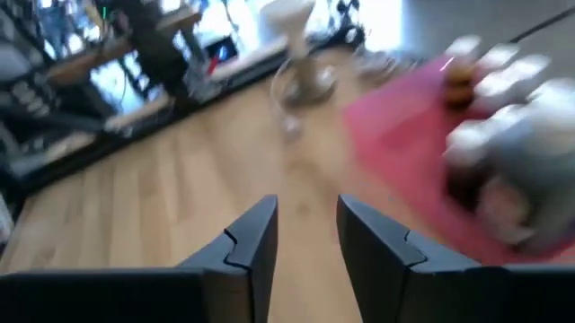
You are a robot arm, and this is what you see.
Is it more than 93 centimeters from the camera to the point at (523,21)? yes
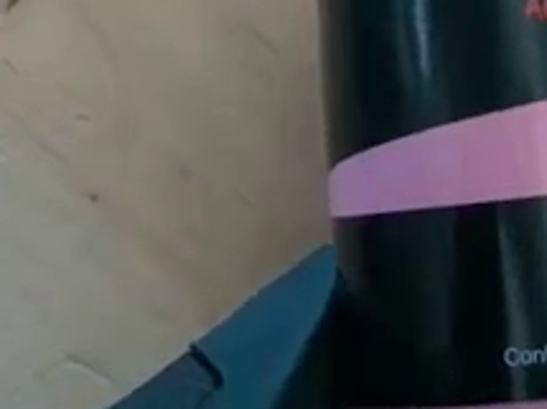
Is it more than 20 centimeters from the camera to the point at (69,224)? no
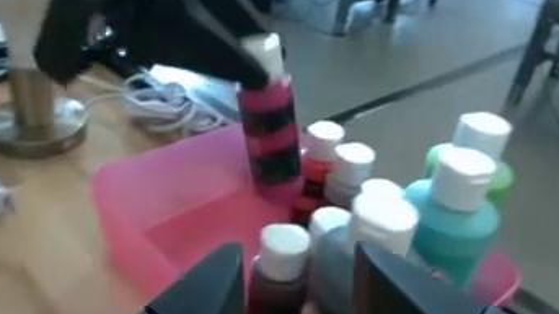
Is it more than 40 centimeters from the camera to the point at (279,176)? no
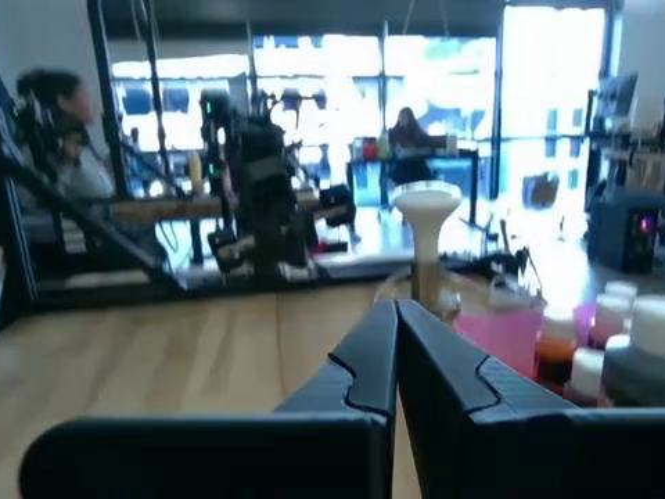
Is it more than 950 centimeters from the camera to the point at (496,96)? no
